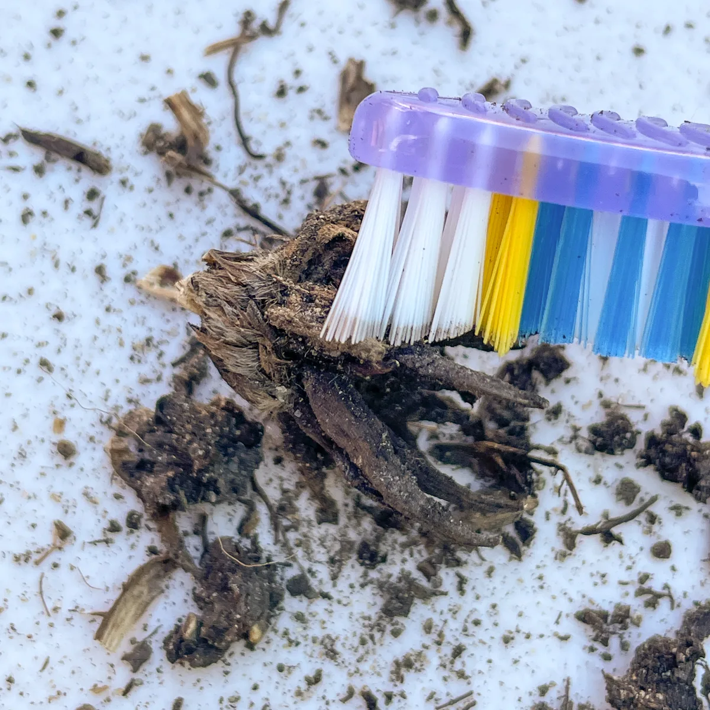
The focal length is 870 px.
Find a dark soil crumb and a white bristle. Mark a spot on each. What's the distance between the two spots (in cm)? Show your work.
Dark soil crumb: at (187, 452), depth ≈ 6.5 cm
White bristle: at (368, 265), depth ≈ 5.4 cm
Difference in the image plane ≈ 1.8 cm
Depth difference = 6.5 − 5.4 = 1.1 cm
Total distance = √(difference in the image plane² + depth difference²) = √(1.8² + 1.1²) = 2.1 cm
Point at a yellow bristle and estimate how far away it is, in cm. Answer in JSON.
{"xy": [507, 274], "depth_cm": 5.5}
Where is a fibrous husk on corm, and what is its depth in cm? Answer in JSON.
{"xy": [342, 377], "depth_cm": 5.8}
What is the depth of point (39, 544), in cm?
7.0
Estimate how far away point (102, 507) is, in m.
0.070
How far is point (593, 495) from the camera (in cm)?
6.9
